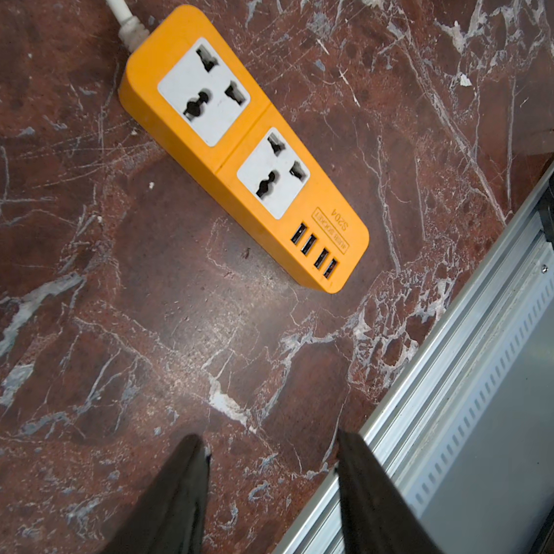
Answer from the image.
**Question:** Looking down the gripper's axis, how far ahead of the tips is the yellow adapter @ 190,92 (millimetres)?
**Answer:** 108 millimetres

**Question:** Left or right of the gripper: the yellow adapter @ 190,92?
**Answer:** left

